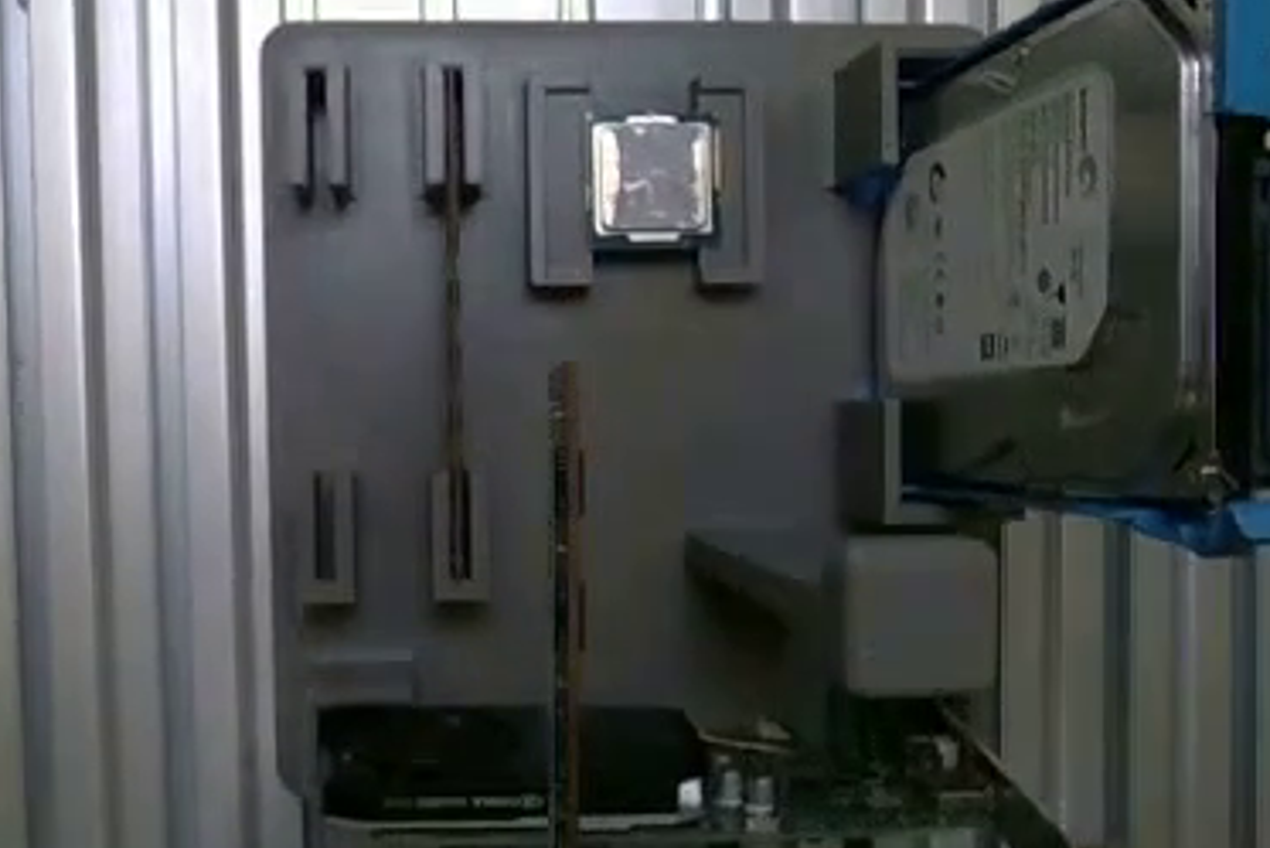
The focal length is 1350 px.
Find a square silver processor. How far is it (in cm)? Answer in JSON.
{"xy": [652, 165], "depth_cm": 36.1}
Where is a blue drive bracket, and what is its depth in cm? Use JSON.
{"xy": [1264, 1], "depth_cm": 22.7}
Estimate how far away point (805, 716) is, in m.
0.383
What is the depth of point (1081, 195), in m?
0.269
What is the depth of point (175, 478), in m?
0.378
